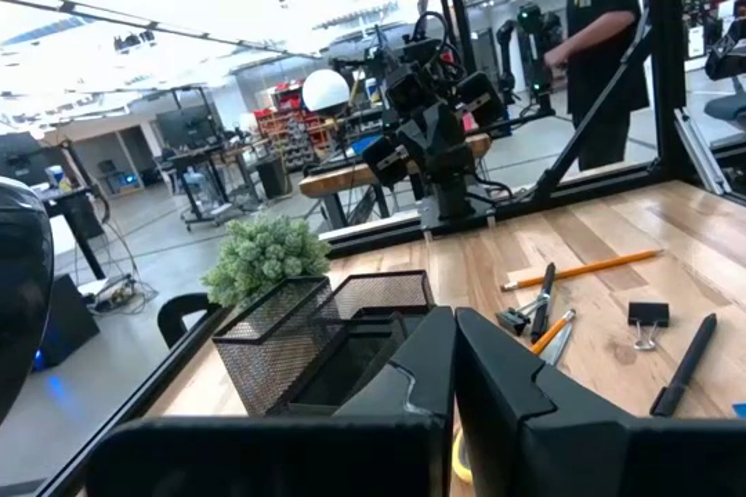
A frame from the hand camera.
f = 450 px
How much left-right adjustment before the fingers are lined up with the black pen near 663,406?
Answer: 15.3 centimeters right
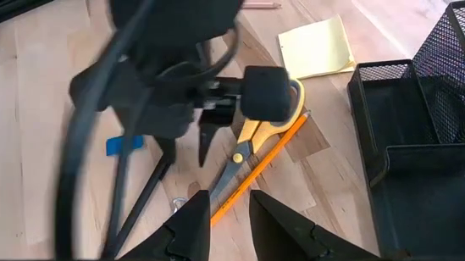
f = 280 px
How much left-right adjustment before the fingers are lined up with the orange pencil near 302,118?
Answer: 9.4 centimeters right
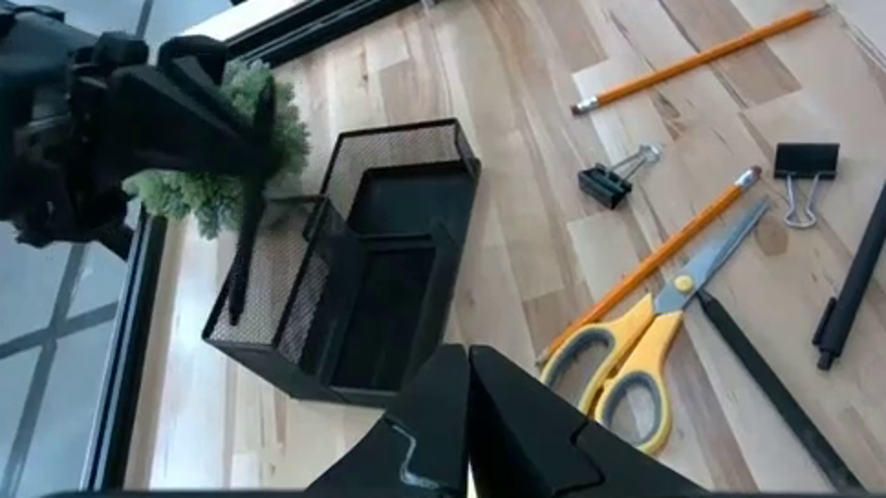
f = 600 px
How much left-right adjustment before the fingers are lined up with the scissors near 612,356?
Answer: 9.7 centimeters right
